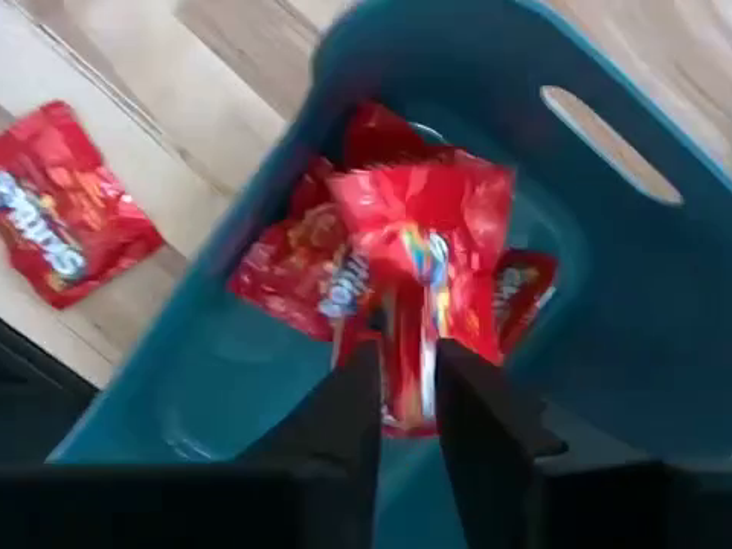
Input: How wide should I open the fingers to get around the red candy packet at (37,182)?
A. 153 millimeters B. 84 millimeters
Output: B
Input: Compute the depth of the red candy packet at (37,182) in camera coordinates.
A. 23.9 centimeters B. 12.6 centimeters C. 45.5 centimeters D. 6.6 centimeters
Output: A
